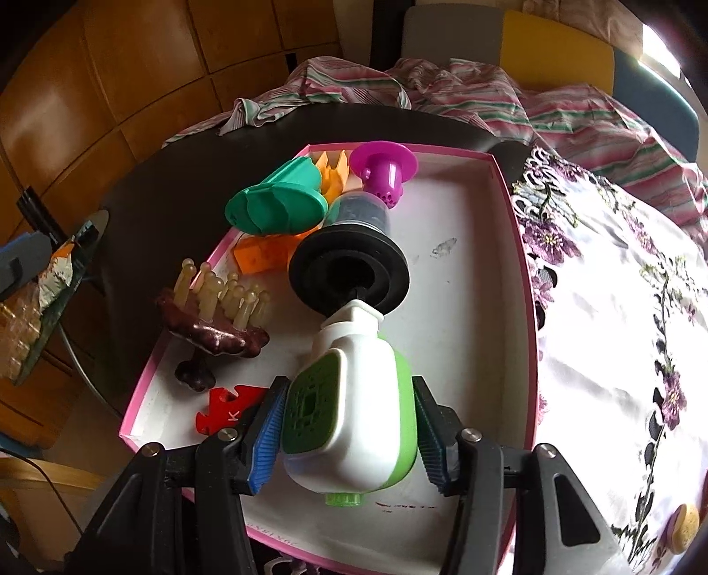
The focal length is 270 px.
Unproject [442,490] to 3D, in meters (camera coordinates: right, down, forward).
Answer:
(0.027, 0.052, 0.062)

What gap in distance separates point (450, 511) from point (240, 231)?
0.688ft

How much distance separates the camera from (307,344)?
14.9 cm

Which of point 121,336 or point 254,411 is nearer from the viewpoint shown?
point 254,411

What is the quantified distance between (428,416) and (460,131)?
16.26 inches

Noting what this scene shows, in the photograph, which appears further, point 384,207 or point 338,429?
point 384,207

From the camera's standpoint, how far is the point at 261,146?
14.26 inches

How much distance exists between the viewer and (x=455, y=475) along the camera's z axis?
61 mm

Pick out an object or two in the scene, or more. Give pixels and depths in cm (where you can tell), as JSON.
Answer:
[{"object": "pink-rimmed tray", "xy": [513, 247], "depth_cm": 14.1}, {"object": "brown peg holder", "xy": [212, 327], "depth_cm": 10.8}, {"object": "orange block", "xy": [261, 254], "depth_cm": 17.2}, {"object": "magenta cup", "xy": [383, 170], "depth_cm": 18.6}, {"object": "floral white cloth", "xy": [620, 309]}, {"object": "black spool", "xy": [348, 270], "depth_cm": 13.0}]

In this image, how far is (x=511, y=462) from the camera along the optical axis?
0.06 metres

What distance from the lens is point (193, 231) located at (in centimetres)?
25.0

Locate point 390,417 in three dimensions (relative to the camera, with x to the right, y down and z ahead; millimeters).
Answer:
(13, 32, 76)

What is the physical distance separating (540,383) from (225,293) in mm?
172

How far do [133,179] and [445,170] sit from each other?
2.411 feet

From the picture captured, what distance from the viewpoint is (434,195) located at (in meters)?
0.21

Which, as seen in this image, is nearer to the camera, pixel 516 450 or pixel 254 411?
pixel 516 450

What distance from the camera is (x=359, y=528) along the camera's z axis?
0.09 metres

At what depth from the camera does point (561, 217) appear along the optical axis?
0.621 feet
